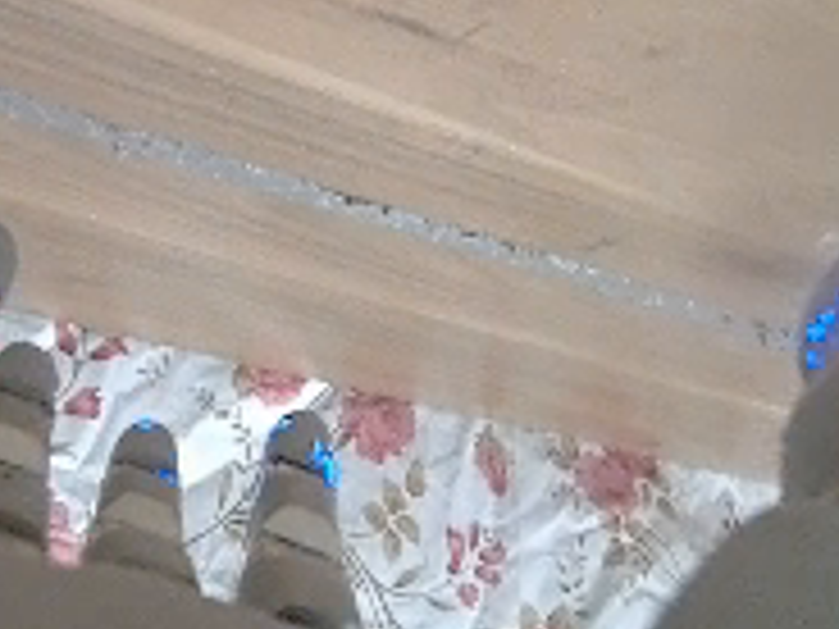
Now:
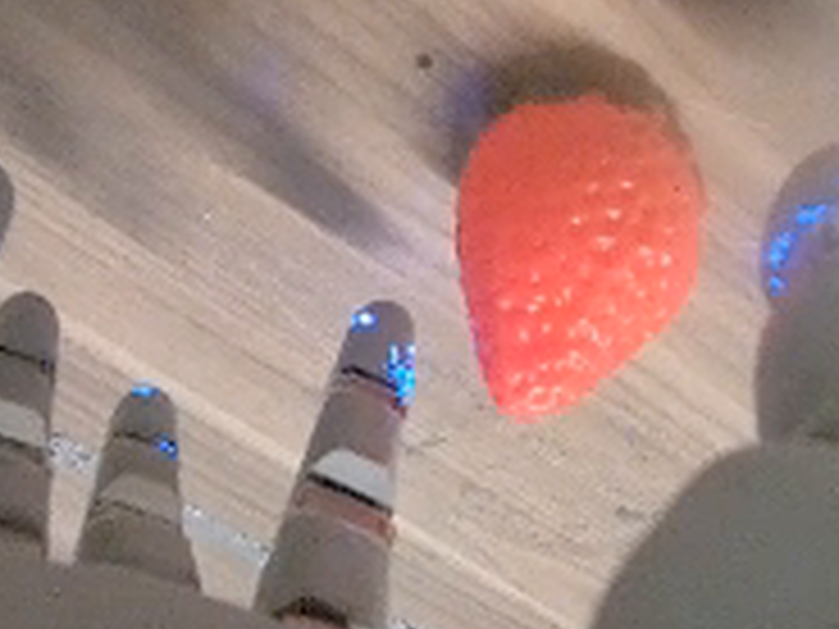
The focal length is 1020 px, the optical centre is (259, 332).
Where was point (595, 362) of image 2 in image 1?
out of view
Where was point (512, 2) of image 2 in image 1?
out of view
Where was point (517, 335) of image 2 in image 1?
out of view
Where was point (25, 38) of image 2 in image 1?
out of view
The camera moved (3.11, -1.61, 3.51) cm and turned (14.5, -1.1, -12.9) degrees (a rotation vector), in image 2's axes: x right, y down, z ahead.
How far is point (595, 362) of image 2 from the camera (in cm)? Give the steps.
Match in image 1: out of view, so can't triangulate
Estimated depth: about 15.2 cm
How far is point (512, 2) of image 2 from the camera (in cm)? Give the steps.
Match in image 1: out of view, so can't triangulate
Estimated depth: about 15.9 cm
